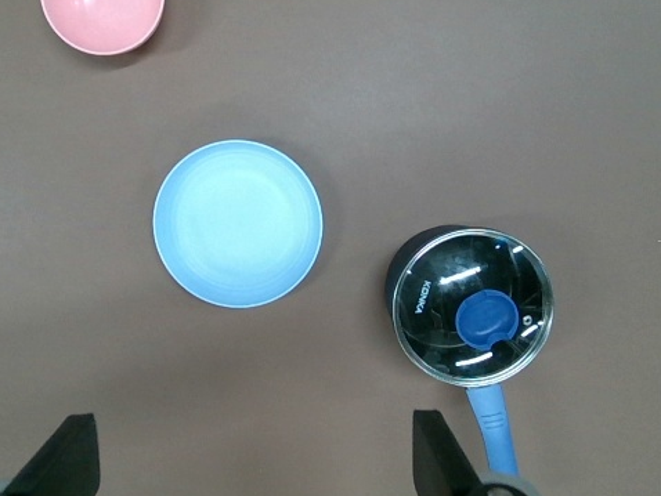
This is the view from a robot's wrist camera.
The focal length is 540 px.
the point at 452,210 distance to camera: 649 millimetres
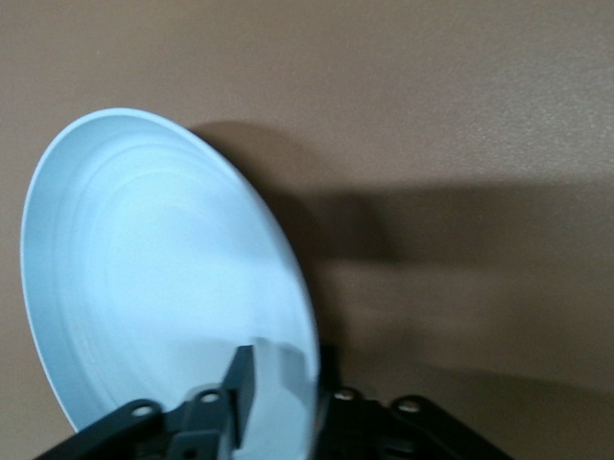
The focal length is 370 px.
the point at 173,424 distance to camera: 110 millimetres
